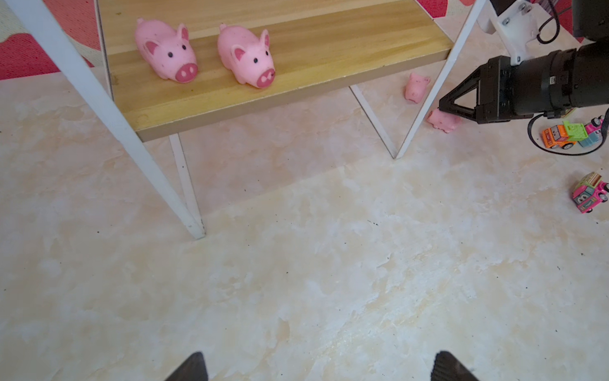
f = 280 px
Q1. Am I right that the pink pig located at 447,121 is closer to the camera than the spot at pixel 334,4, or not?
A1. No.

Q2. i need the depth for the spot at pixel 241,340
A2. 28cm.

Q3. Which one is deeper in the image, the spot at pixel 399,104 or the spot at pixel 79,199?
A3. The spot at pixel 399,104.

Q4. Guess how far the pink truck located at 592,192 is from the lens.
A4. 36cm.

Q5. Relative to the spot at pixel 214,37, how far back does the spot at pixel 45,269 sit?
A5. 6cm.

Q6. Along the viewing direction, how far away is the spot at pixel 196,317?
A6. 29cm.

